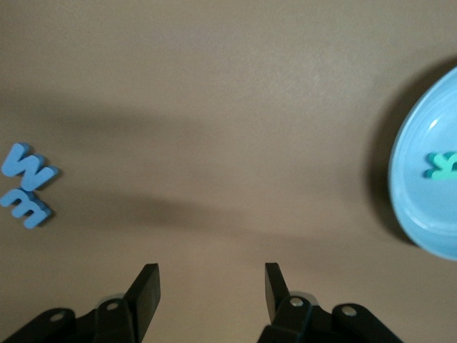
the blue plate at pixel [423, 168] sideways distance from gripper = Right by 19.5 centimeters.
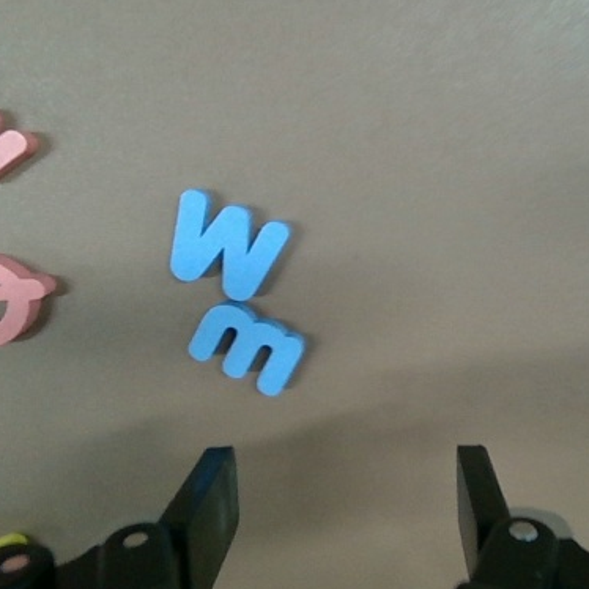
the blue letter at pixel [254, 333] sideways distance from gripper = Left by 3.6 centimeters.
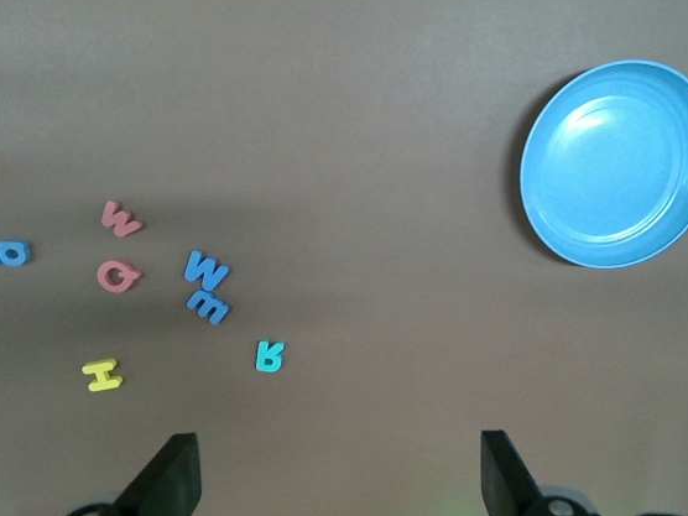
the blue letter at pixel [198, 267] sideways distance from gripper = Left by 15.8 centimeters.
